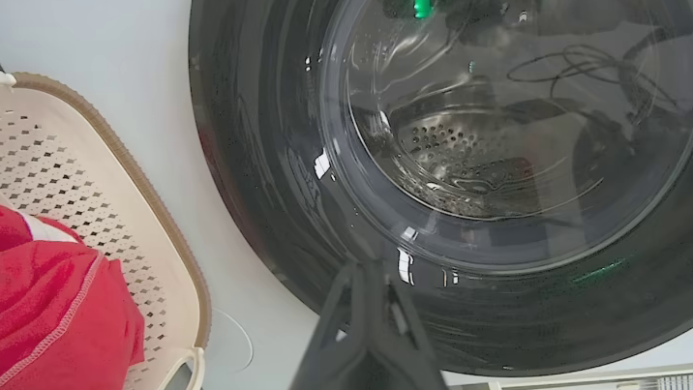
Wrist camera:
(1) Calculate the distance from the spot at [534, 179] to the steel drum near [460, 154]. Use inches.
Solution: 2.5 in
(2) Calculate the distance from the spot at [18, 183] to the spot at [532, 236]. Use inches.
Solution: 18.0 in
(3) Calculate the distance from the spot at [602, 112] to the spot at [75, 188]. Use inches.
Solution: 17.6 in
